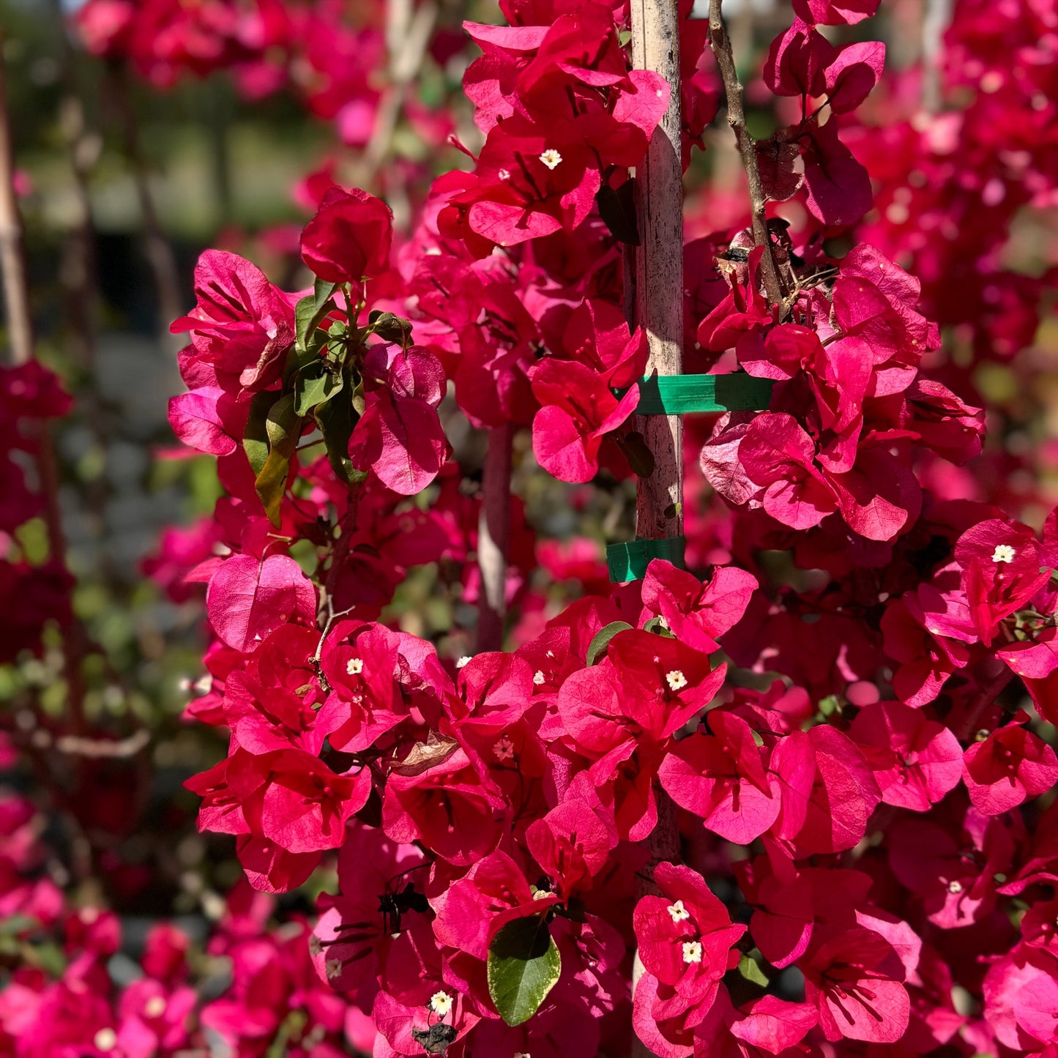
(1) How much is the width of the wooden stake near x=494, y=539, in centimetres?
Solution: 1.7
(2) Whats the length of the green leaf near x=278, y=455
(in centimetres)
Solution: 5.3
(3) The wooden stake near x=494, y=539 — depth, in centimetres?
Solution: 82.4
